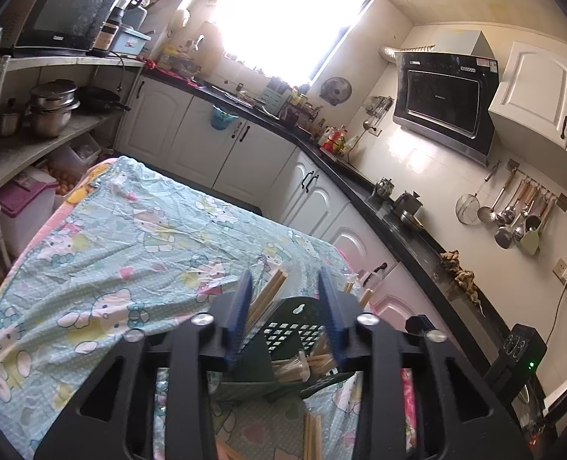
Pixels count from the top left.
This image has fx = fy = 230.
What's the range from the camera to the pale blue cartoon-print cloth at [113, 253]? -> approximately 30.5 cm
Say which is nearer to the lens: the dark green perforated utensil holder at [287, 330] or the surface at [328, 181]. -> the dark green perforated utensil holder at [287, 330]
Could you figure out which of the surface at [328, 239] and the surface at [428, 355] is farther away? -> the surface at [328, 239]
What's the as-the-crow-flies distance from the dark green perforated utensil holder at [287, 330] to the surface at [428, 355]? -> approximately 22.5 cm
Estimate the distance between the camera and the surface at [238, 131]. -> approximately 148.1 cm
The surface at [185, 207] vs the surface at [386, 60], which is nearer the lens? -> the surface at [185, 207]
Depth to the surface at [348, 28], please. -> approximately 161.7 cm
